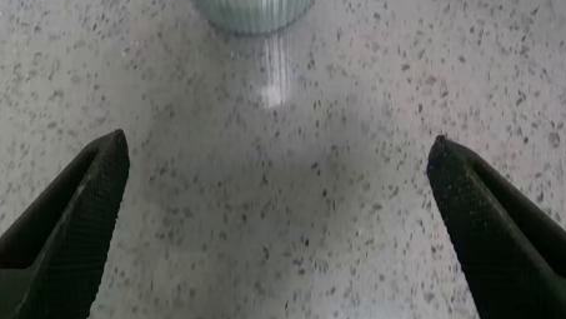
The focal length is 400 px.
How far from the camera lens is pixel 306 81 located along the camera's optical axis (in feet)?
0.689

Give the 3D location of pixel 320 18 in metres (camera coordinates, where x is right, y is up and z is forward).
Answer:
(0.019, 0.074, 0.216)

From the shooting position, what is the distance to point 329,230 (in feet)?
0.650

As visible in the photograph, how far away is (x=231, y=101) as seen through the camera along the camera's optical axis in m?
0.208

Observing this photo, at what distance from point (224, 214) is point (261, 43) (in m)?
0.091

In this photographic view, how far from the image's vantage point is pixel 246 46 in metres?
0.213

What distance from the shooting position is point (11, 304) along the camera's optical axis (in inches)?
2.47

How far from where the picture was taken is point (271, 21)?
0.198m

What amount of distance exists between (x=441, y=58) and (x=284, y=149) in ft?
0.303

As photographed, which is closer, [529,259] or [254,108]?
[529,259]

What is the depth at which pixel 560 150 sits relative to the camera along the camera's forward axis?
8.13 inches

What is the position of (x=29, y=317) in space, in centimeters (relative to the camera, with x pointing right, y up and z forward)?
(-4.3, -2.7, 6.3)

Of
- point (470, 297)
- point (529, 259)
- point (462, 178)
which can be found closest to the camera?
point (529, 259)

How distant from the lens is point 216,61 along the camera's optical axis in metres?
0.211

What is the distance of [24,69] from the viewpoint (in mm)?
209

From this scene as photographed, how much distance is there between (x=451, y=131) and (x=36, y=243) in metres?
0.188

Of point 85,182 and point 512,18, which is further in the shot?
point 512,18

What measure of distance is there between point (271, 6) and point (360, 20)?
0.055m

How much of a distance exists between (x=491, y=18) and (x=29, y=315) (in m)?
0.235

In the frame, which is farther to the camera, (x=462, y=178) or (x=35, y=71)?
(x=35, y=71)

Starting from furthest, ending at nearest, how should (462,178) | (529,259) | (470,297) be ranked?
(470,297)
(462,178)
(529,259)

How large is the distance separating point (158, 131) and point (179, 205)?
0.040 meters

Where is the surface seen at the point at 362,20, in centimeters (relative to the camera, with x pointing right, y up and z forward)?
(4.1, 7.2, 21.6)
